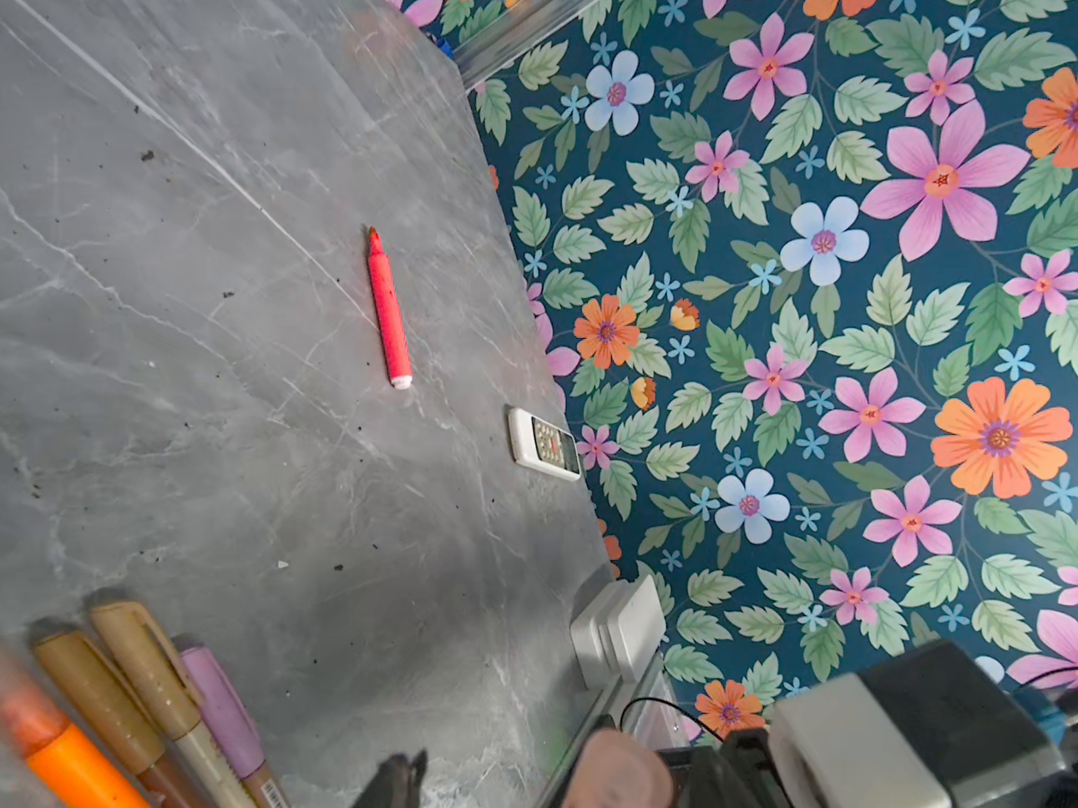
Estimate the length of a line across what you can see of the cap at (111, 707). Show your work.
True size: about 5.7 cm
Edge pixels: (54, 636), (155, 762)
Apparent size = sqrt((155 - 54)^2 + (762 - 636)^2) = 161 px
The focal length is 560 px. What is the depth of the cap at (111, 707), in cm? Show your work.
Distance from the camera = focal length * true size / apparent size = 560 * 5.7 / 161 = 19.8 cm
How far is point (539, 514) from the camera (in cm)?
57.4
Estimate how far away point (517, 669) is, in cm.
46.5
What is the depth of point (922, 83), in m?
0.58
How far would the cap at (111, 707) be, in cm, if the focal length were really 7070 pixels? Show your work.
Distance from the camera = focal length * true size / apparent size = 7070 * 5.7 / 161 = 250.3 cm
